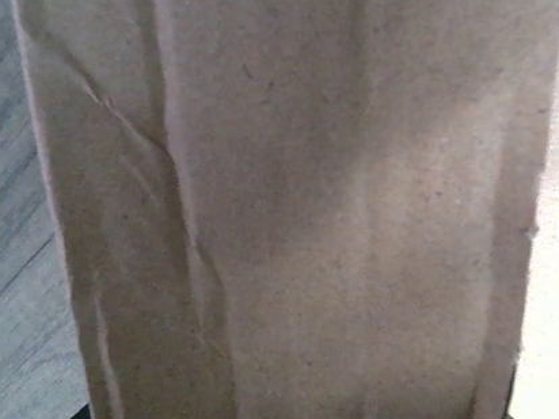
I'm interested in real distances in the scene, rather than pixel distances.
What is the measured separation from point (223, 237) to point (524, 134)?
30 millimetres

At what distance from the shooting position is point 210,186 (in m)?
0.053

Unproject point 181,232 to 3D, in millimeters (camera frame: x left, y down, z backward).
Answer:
(10, 2, -55)

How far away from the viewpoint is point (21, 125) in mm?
154

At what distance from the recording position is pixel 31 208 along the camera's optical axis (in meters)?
0.162

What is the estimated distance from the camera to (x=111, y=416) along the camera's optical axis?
2.43 inches

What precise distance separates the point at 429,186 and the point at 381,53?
1.3cm

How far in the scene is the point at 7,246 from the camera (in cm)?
16.7

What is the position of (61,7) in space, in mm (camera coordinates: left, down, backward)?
(20, -19, -48)

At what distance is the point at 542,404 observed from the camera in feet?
0.487

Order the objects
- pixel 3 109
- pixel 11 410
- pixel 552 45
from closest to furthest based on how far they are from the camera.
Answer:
pixel 552 45 → pixel 3 109 → pixel 11 410

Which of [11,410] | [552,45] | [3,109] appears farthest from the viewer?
[11,410]

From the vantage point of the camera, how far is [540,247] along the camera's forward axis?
0.136 m

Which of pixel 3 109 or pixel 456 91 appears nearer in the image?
pixel 456 91

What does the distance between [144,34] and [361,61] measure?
2.0 cm

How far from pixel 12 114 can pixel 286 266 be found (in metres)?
0.131

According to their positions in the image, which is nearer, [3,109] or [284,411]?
[284,411]

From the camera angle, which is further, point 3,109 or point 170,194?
point 3,109

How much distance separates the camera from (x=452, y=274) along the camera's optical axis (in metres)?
0.052

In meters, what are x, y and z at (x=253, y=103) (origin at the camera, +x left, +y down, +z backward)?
(0.002, -0.010, -0.049)

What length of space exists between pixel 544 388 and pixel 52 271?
0.149 metres

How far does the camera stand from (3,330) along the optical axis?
0.178 meters

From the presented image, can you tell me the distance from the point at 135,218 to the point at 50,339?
0.141 m
